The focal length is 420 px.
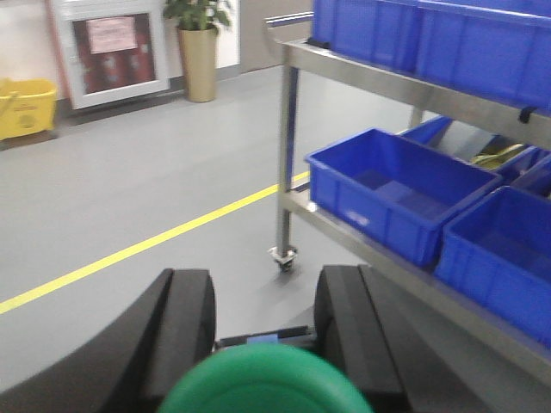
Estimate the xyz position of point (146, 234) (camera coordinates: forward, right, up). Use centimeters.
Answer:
(186.9, -51.5, -20.2)

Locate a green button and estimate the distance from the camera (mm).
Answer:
(267, 382), 73 mm

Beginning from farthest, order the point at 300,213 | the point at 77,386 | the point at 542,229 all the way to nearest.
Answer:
the point at 300,213 → the point at 542,229 → the point at 77,386

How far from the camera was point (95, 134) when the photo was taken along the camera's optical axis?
2793 millimetres

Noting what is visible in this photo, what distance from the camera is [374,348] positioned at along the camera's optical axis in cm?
8.6

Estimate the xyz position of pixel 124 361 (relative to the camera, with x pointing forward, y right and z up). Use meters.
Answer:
(0.076, -0.025, -0.031)

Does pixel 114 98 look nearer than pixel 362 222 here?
No

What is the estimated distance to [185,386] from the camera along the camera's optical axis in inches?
2.79

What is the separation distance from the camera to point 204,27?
2.964 metres

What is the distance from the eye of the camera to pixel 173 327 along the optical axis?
3.72 inches

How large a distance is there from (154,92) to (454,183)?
2.432 meters

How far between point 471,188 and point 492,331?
465 mm

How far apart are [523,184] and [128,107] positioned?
2.679 meters

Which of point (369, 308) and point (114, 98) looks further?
point (114, 98)

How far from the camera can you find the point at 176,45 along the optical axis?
10.609 ft

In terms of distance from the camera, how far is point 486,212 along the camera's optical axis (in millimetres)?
1162

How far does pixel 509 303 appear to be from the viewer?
3.113ft
